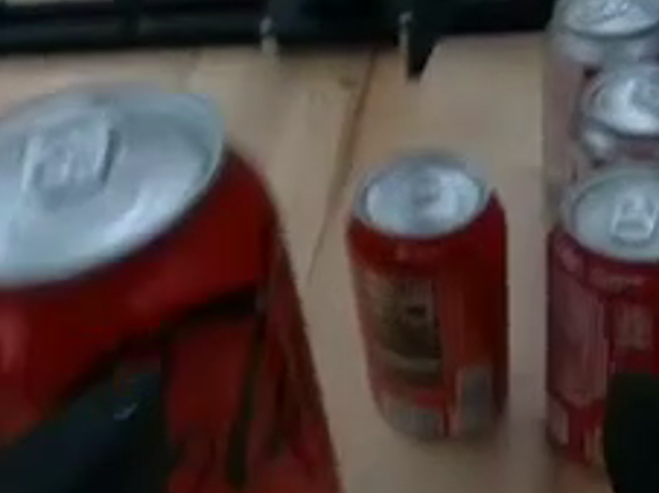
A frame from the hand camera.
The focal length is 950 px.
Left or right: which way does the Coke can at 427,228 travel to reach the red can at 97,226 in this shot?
left

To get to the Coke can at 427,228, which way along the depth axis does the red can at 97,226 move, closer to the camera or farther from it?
farther

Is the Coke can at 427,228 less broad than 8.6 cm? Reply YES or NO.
YES

